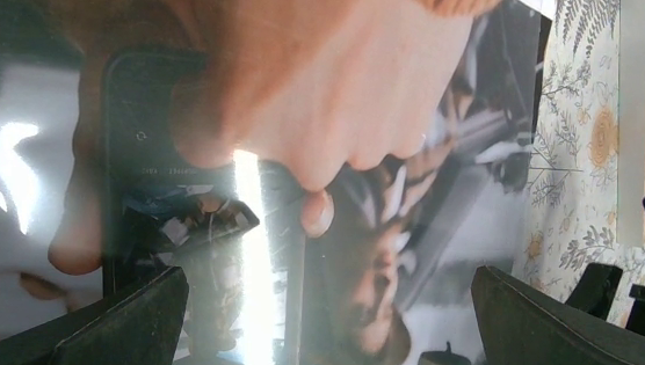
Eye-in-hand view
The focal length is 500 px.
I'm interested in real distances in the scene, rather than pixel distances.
> What's the distance between the point at (x=607, y=45) and the point at (x=249, y=36)? Tell me briefly.
That's roughly 30.6 centimeters.
> What's the distance between the point at (x=229, y=321) and the point at (x=395, y=29)? Tell me briefly.
That's roughly 13.1 centimeters.
> What's the distance between the point at (x=285, y=286) and the point at (x=122, y=263)? Tell me briefly.
That's roughly 6.1 centimeters.
> What depth does the camera see the point at (x=249, y=36) at? Tell me briefly.
16.2 centimeters or so.
> Estimate the distance between the camera and the point at (x=122, y=263). Tell me briefly.
About 14.1 centimeters.
> Which of these is closer to the viewer: the point at (x=607, y=45) or the point at (x=295, y=118)? Tell me briefly.
The point at (x=295, y=118) is the nearer one.
> Please report the distance between the lens and the point at (x=285, y=286). Tell me briefly.
The camera is 18.1 centimeters from the point at (x=285, y=286).
> The point at (x=229, y=321) vs the point at (x=395, y=29), which is nearer the lens? Tell me briefly.
That would be the point at (x=229, y=321).
